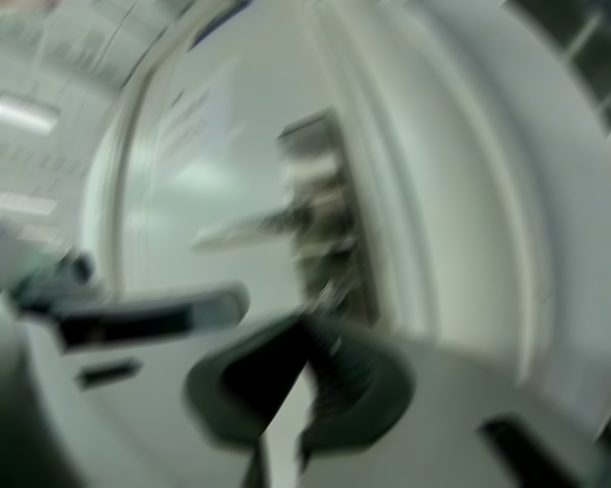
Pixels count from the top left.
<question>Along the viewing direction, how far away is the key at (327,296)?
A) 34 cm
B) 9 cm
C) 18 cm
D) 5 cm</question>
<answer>C</answer>
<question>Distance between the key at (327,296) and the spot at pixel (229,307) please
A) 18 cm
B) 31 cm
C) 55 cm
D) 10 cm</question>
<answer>D</answer>
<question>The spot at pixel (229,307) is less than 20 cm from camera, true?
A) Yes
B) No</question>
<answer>A</answer>
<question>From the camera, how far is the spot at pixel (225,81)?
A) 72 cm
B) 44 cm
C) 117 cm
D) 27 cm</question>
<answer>D</answer>
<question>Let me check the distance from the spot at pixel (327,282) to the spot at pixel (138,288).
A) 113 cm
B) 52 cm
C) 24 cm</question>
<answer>B</answer>
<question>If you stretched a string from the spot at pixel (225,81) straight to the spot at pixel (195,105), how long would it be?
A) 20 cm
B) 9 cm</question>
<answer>B</answer>
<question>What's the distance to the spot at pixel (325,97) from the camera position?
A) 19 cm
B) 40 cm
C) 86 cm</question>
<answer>A</answer>
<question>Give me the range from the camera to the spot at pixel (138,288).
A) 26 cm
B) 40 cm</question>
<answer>B</answer>
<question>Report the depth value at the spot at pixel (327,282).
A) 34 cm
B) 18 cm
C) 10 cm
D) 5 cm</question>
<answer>B</answer>
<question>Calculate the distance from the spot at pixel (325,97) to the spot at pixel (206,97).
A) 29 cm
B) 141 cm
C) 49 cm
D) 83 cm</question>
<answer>A</answer>
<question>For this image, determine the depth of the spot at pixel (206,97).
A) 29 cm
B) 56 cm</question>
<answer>A</answer>
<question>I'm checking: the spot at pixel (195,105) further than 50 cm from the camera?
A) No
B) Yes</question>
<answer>A</answer>
